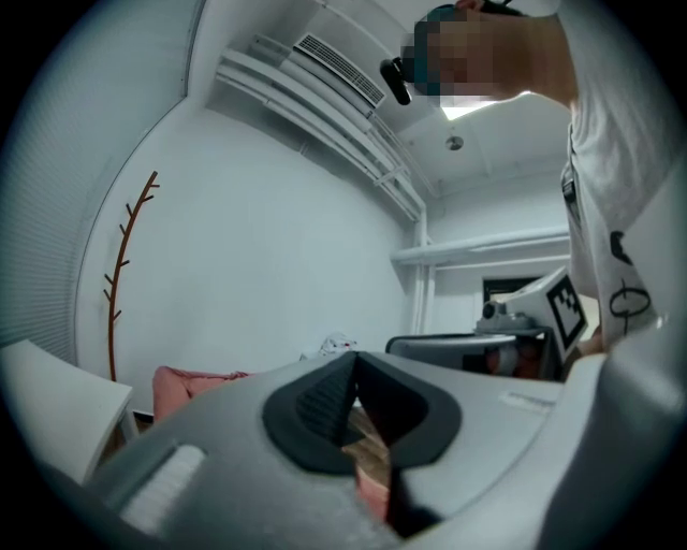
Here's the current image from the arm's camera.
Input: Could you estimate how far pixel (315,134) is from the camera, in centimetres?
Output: 122.7
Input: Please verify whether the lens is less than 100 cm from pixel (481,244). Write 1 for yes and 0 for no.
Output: 0
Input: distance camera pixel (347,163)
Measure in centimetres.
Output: 176.6
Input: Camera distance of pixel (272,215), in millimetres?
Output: 1190
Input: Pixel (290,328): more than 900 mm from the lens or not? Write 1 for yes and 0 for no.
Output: 1
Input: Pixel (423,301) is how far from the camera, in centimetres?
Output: 202.7
